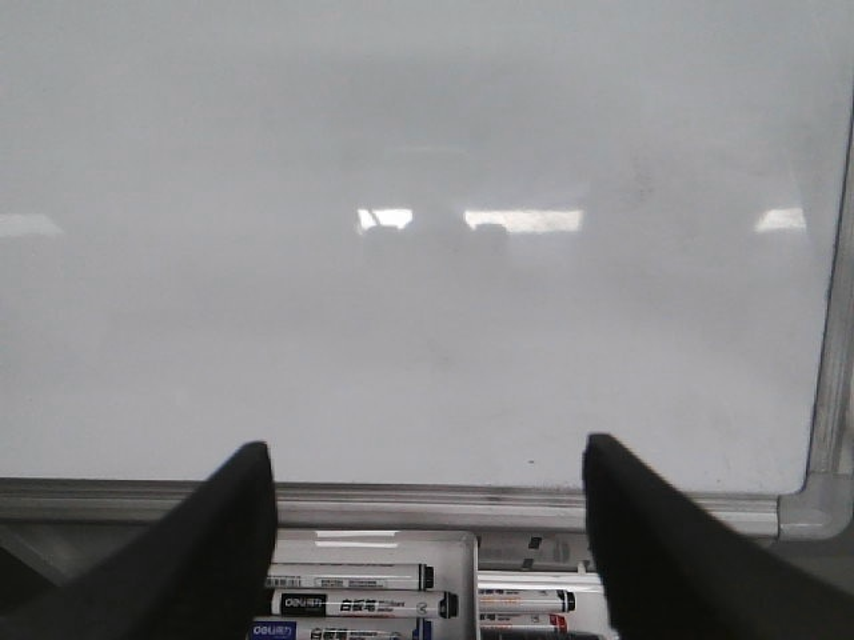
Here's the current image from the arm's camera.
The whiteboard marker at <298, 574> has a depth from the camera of 0.414 m.
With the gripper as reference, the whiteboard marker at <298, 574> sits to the left.
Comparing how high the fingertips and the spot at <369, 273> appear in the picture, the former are lower.
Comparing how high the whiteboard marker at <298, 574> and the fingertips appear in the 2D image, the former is lower.
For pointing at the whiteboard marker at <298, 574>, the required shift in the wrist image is down.
